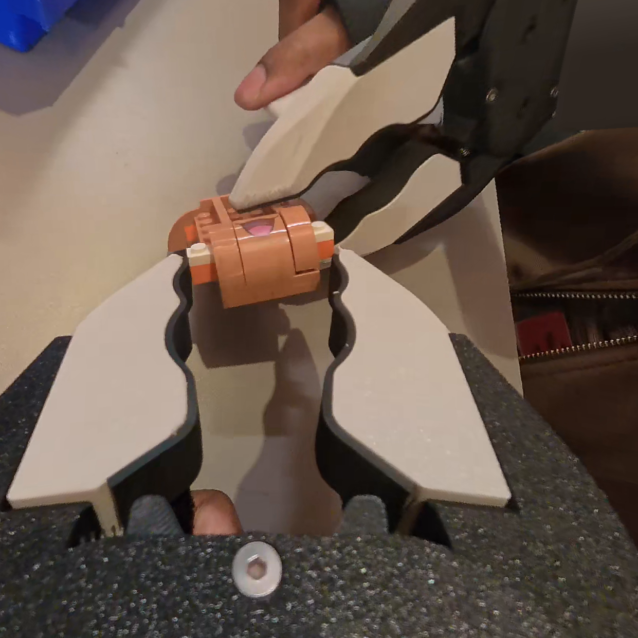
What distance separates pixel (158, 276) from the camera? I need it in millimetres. 106 mm
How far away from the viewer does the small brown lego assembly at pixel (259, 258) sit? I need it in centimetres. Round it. 12 cm
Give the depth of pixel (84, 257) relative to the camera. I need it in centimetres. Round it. 15 cm
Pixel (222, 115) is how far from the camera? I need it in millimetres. 204 mm
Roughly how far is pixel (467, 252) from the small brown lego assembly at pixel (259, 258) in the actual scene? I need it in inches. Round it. 6 in
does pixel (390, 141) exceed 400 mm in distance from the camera no
